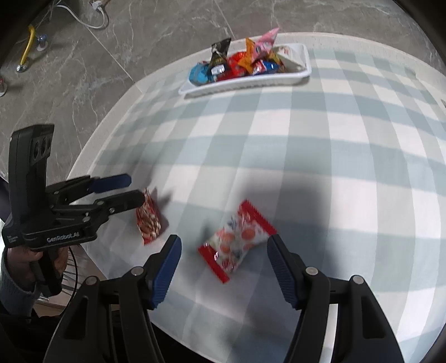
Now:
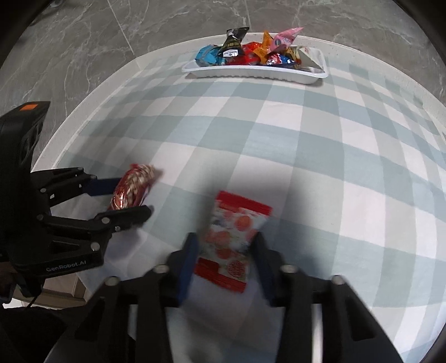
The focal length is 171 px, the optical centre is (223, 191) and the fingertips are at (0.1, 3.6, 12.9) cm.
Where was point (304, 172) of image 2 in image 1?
[294, 174]
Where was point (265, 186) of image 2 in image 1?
[260, 193]
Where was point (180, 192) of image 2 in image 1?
[192, 208]
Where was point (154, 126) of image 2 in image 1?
[163, 151]
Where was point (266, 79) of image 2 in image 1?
[255, 87]
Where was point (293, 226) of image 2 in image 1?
[285, 224]
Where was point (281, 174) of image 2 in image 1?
[273, 180]
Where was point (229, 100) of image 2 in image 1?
[225, 117]
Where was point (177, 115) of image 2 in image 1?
[181, 138]
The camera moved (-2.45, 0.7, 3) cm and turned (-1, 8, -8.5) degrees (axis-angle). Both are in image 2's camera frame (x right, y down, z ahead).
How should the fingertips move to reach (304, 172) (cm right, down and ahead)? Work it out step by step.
In image 1: (294, 174)
Lens distortion: small
With the camera's turn undone = (294, 174) rotated by (1, -8, 8.5) degrees = (269, 180)
Shift in x = 269 - 304 = -35 px
Pixels from centre = 269 - 223 = 46 px
Depth = (focal length × move right - pixels from centre × move ahead) / shift = (171 × (-2.45) - 46 × 3) / (-35) = (-418.95 - 138) / (-35) = -556.95 / (-35) = 15.9 cm
Right of the camera ≈ 8.2 cm
Down from the camera ≈ -2.0 cm
Offset = (right, down, depth) - fingertips = (8.2, -2.0, 15.9) - (0.1, 3.6, 12.9) = (8.1, -5.6, 3.0) cm
Would the fingertips close on that exact spot? no
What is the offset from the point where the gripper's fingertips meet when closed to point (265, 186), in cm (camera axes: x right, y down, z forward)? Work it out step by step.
In image 1: (260, 193)
Lens distortion: small
With the camera's turn undone = (260, 193) rotated by (1, -8, 8.5) degrees = (235, 194)
Shift in x = 235 - 265 = -30 px
Pixels from centre = 235 - 223 = 12 px
Depth = (focal length × move right - pixels from centre × move ahead) / shift = (171 × (-2.45) - 12 × 3) / (-30) = (-418.95 - 36) / (-30) = -454.95 / (-30) = 15.2 cm
Right of the camera = (x - centre x) × depth / focal length = (265 - 223) × 15.2 / 171 = 3.7 cm
Down from the camera = (y - centre y) × depth / focal length = (186 - 191) × 15.2 / 171 = -0.4 cm
Offset = (right, down, depth) - fingertips = (3.7, -0.4, 15.2) - (0.1, 3.6, 12.9) = (3.6, -4.0, 2.3) cm
Would the fingertips close on that exact spot? no
